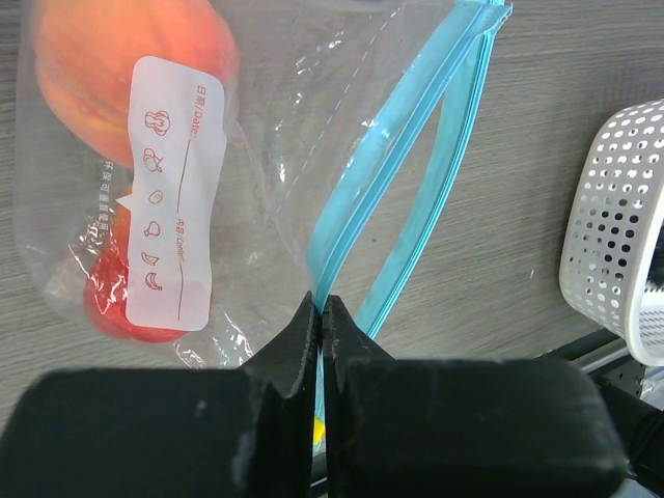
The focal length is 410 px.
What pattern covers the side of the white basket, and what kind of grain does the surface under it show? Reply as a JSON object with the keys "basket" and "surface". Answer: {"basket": "rows of small round holes", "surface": "wood grain"}
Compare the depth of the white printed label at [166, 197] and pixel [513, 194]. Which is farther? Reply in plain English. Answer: Between the white printed label at [166, 197] and pixel [513, 194], the more distant from the lens is pixel [513, 194].
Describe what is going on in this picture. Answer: A dark gripper is pinching the edge of a clear zip bag with a blue seal, and the bag's mouth is partly open. Inside the bag are a round orange-peach item and a smaller red one, and a white label is printed on its front. The bag lies on a grey wood-grain surface, with a white perforated basket off to the right.
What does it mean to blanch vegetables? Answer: Boil briefly, then cool in ice water
